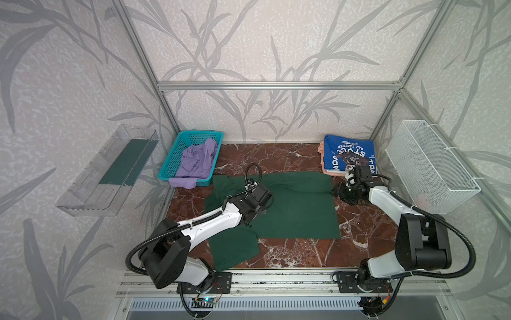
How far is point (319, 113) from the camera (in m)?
1.13
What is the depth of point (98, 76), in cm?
66.2
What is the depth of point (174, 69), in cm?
93.0
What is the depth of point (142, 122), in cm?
89.8
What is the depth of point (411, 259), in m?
0.44
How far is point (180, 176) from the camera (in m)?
1.06
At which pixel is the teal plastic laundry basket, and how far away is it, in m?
(170, 169), 1.039 m
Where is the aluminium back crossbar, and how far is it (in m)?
(381, 86), 0.969 m
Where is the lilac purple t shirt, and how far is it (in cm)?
(197, 162), 112.2 cm
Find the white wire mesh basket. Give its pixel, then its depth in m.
(432, 185), 0.791 m
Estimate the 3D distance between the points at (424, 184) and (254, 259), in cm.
77.0
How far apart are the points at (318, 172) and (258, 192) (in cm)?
52.1
